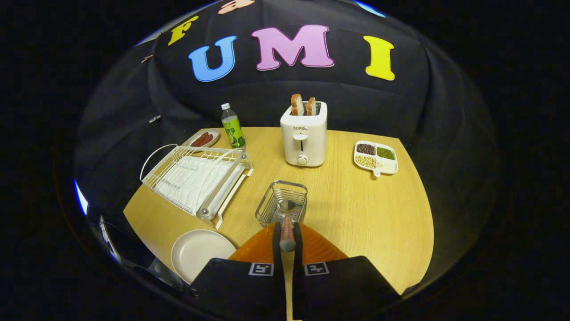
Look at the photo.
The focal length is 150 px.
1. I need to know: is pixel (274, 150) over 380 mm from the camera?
Yes.
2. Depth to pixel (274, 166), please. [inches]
The camera is 17.7 in from pixel (274, 166).
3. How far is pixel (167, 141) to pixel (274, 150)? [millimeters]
Around 924 mm.
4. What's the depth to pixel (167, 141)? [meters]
That's 0.808 m.
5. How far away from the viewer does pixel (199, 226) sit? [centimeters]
Approximately 29.6 cm.
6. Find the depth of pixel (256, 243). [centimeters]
9.6 cm or so.
